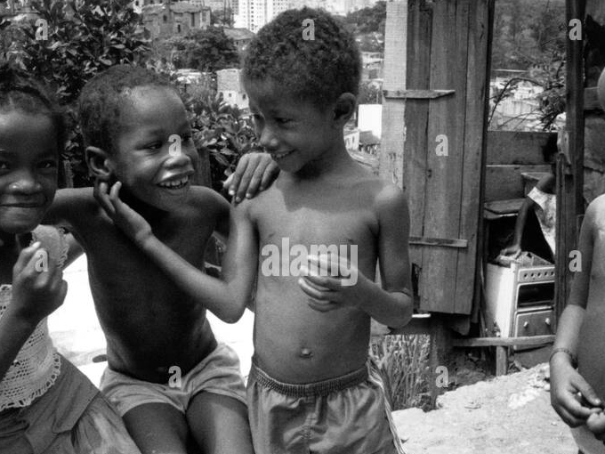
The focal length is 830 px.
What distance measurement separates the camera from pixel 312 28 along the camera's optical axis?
7.35ft

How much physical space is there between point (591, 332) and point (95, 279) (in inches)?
53.3

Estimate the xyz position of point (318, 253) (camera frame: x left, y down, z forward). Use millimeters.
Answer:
(-41, 71, 2204)

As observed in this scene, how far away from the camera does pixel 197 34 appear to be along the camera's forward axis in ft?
40.7

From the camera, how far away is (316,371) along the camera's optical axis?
7.37 ft

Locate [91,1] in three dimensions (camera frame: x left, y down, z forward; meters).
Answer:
(1.52, -1.62, 6.19)

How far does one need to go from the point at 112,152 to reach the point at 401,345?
469cm

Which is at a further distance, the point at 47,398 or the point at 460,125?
the point at 460,125

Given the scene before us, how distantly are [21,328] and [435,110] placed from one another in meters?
4.82

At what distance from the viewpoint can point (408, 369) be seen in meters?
6.34

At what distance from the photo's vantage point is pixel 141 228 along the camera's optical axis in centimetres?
219

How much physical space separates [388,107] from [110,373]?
4391 millimetres

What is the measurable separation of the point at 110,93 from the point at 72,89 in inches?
157

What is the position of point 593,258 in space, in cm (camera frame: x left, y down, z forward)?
(-70, 8, 200)

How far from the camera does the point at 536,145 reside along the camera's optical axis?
22.8ft

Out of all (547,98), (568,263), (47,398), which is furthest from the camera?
(547,98)

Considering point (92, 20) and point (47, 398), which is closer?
point (47, 398)

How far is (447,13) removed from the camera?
20.2 ft

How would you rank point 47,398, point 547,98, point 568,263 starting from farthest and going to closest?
point 547,98
point 568,263
point 47,398

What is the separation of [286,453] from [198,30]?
1105cm

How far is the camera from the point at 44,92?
2.08m

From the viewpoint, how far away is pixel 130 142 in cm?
223
